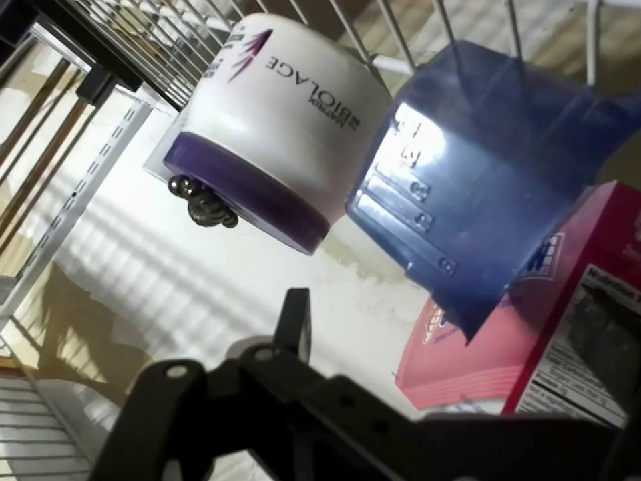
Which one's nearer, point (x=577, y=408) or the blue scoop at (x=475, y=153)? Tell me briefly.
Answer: The blue scoop at (x=475, y=153) is closer to the camera.
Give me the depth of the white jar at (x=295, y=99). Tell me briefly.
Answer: 21.8 centimeters from the camera.
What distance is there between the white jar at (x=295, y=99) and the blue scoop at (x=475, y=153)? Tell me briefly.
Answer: Around 9.6 centimeters, point to point.
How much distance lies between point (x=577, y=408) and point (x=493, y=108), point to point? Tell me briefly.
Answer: I get 11.5 centimeters.
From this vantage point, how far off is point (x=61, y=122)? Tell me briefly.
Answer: Around 87.8 centimeters.
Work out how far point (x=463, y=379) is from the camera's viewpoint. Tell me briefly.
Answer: I'd estimate 21.7 centimeters.
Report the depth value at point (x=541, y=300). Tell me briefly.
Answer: Around 19.2 centimeters.
